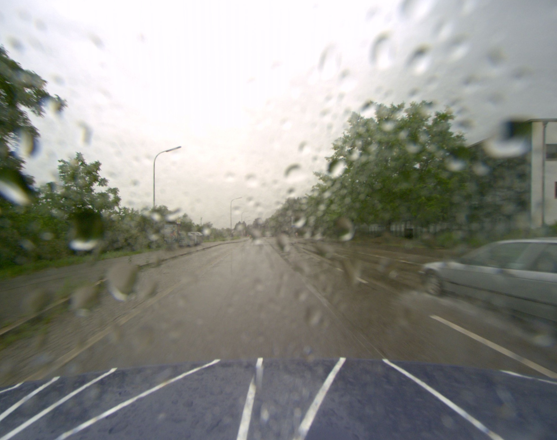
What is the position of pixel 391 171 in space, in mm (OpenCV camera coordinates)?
(10523, -4446, 24356)

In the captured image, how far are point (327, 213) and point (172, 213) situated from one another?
2616cm

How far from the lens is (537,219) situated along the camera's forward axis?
70.6ft

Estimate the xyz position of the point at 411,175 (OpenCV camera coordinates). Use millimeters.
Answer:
(14130, -4611, 27918)

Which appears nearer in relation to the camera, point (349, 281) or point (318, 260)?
point (349, 281)

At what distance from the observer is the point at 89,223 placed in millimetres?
17538

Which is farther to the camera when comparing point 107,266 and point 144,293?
point 107,266

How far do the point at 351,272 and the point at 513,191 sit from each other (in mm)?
29188

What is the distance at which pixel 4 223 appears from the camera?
9521 millimetres

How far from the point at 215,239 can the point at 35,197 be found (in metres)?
30.3

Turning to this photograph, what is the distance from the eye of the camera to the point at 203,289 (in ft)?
22.9

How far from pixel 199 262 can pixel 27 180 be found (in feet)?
26.9

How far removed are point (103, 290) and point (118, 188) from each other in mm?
15774

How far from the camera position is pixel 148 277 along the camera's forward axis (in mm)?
9162

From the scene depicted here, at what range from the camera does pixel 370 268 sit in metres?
10.9

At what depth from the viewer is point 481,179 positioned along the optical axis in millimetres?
26290

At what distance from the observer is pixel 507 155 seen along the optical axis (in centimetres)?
2382

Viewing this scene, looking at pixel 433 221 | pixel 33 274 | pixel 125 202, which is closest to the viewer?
pixel 33 274

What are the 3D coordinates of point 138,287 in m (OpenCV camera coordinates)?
(-4.61, 2.22, 7.53)

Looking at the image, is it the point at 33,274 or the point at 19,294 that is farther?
the point at 33,274

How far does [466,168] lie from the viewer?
23.5m

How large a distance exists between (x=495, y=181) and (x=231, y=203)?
129 feet

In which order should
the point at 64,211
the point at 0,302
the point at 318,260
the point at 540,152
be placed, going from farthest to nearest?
the point at 540,152 → the point at 64,211 → the point at 318,260 → the point at 0,302
